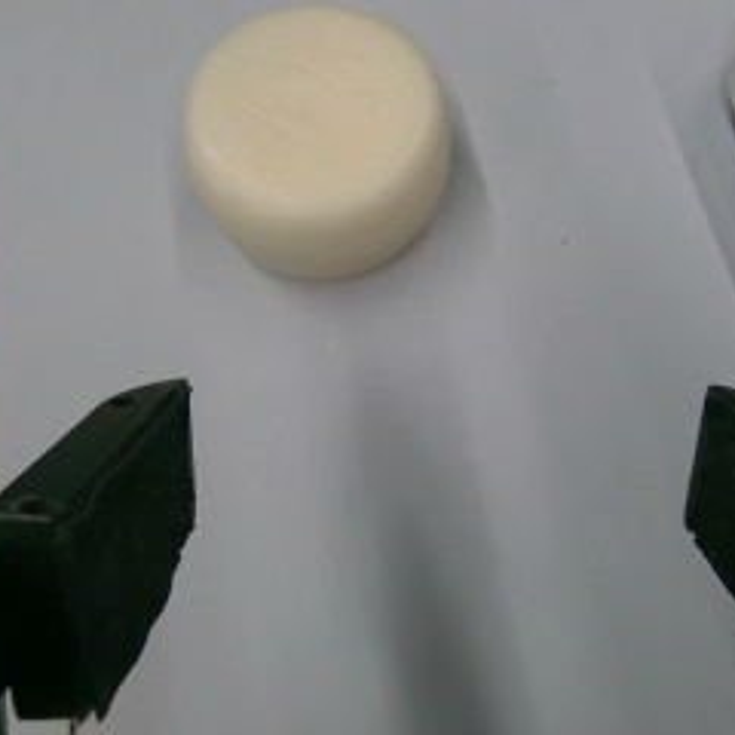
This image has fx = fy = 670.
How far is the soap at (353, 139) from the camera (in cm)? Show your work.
Physical span: about 6.2 cm
Edge pixels: (187, 160), (449, 128)
Span in the image = sqrt((449 - 187)^2 + (160 - 128)^2) = 264 px
Distance from the camera = focal length * physical span / span in the image = 670 * 6.2 / 264 = 15.7 cm
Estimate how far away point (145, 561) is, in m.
0.079
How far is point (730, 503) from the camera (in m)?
0.086
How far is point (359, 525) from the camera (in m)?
0.163
